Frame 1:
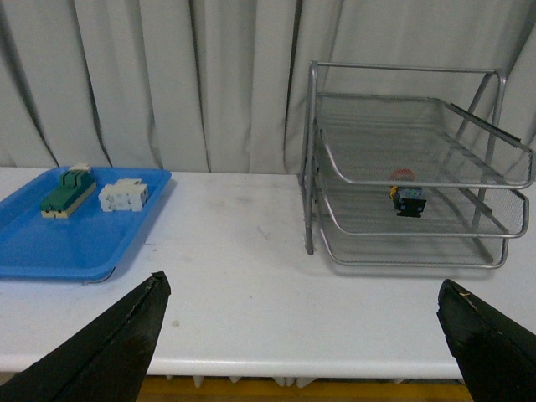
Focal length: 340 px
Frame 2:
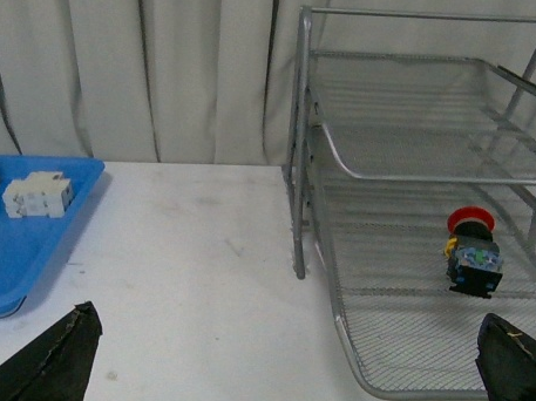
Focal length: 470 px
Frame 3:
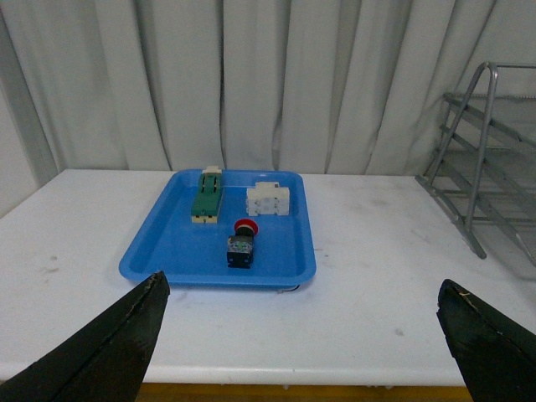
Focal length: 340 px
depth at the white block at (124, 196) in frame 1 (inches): 23
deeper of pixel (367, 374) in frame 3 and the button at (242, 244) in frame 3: button at (242, 244) in frame 3
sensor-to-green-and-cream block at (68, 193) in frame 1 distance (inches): 24
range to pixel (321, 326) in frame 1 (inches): 16
